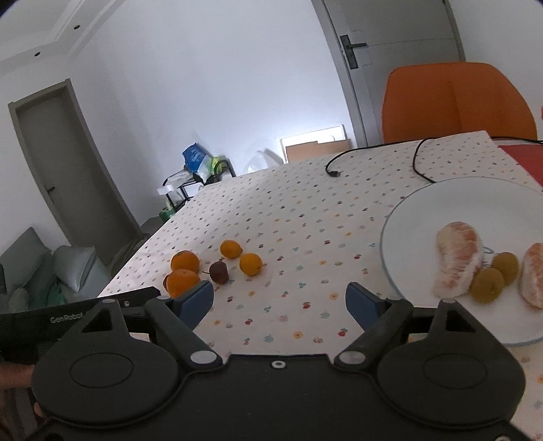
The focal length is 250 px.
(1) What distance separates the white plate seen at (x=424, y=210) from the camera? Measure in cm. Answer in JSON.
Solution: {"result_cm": 22.8}
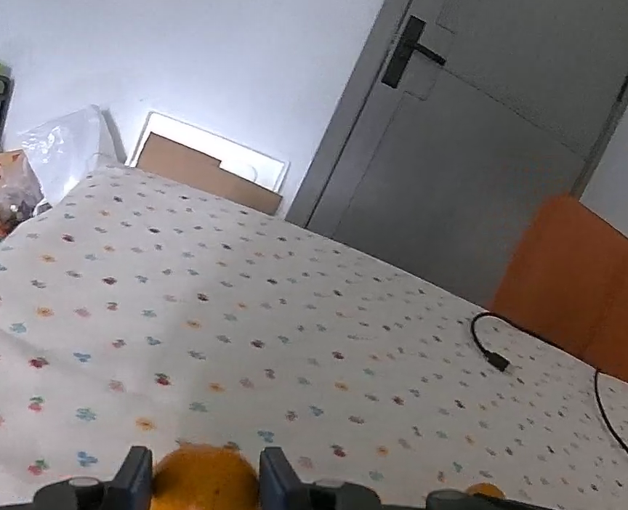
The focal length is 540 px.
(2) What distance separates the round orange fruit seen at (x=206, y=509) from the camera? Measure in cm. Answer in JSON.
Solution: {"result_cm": 13.2}
